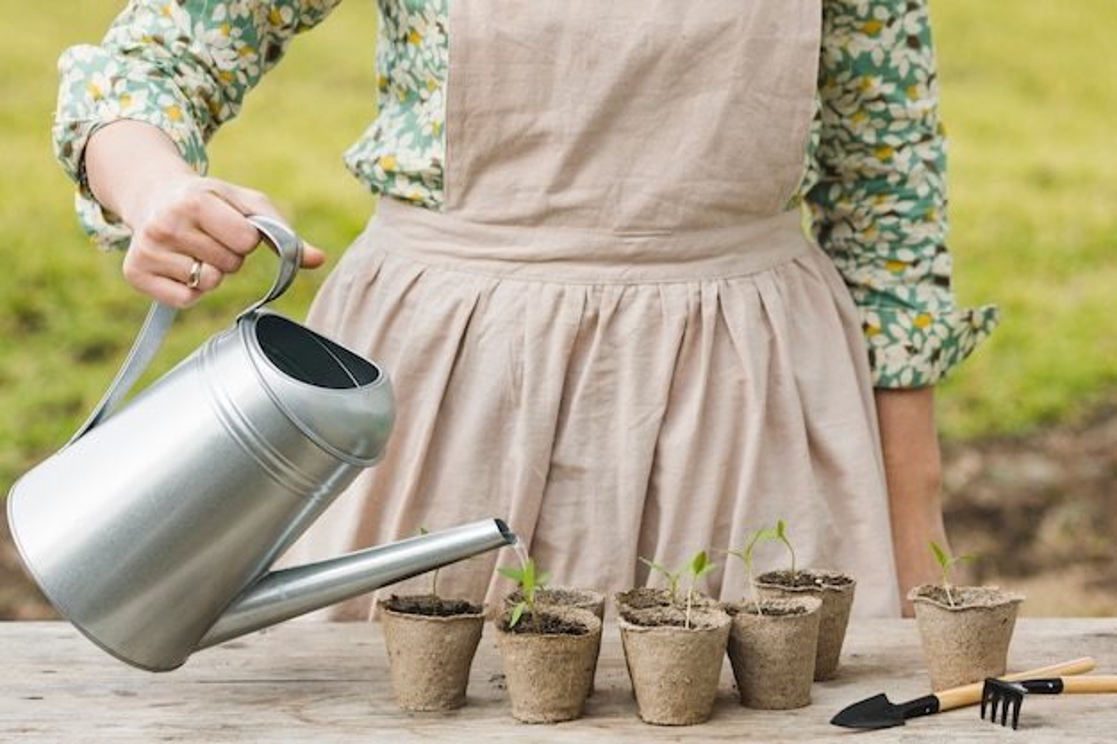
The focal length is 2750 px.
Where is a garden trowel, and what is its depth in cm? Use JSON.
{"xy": [937, 700], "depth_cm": 180.6}
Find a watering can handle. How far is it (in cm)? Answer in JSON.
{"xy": [168, 314], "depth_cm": 181.5}
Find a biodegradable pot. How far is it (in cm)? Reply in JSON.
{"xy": [675, 661], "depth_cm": 176.8}
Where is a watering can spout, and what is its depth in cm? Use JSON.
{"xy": [348, 577], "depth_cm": 181.5}
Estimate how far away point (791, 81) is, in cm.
211.6
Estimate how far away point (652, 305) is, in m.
2.124
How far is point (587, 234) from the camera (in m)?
2.109
